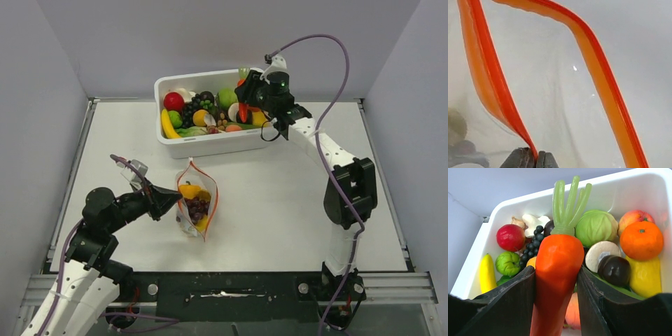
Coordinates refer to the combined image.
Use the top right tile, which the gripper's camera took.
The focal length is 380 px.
distance camera point x=648, y=138
Measure in cm.
52.7 centimeters
Distance from camera to point x=645, y=8: does it exceed 100 centimeters?
No
Next, the distance between point x=648, y=93 and point x=560, y=85. Measure in cm.
15.5 centimeters
How far is point x=588, y=23 to point x=648, y=138 (cm)?
20.5 centimeters
Give me the depth of point x=588, y=23. Measure in cm.
60.7 centimeters
Please report the distance between the lens and point x=560, y=85. Measure in cm.
49.8 centimeters
Say the depth of point x=664, y=70. Measure in cm.
63.0 centimeters
Camera distance of point x=626, y=85 (cm)?
56.7 centimeters
